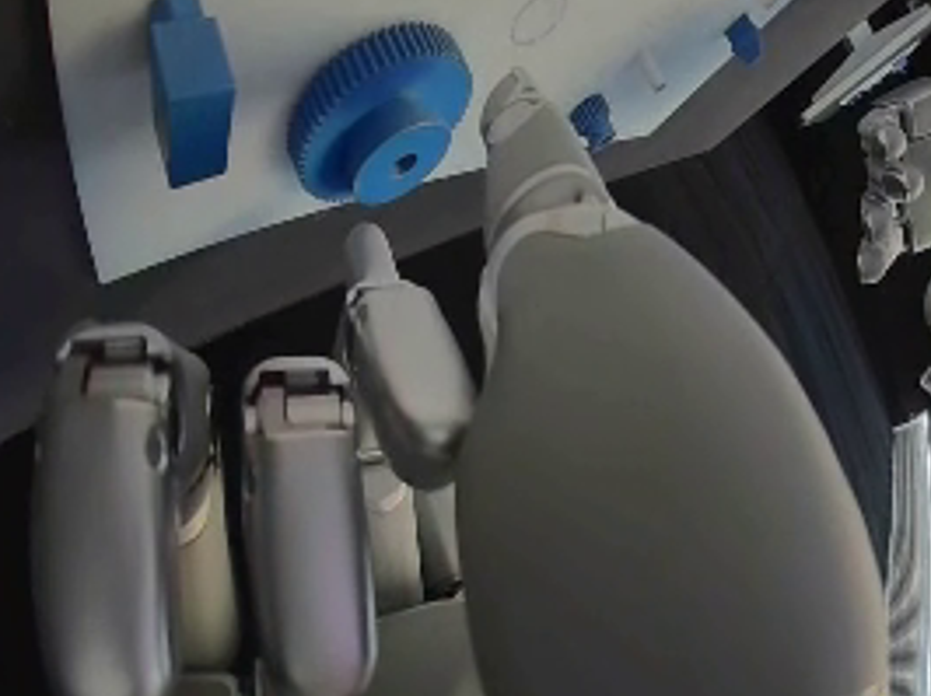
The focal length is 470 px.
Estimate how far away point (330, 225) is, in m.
0.21
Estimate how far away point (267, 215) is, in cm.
16.1
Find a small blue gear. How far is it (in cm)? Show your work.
Position in the image: (376, 120)
Opposite edges: (306, 190), (454, 42)
Apparent span = sqrt((454 - 306)^2 + (190 - 42)^2) = 209 px
Real span ≈ 5.6 cm
Distance from the camera = focal length * real span / apparent span = 470 * 5.6 / 209 = 12.6 cm
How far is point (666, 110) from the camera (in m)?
0.35
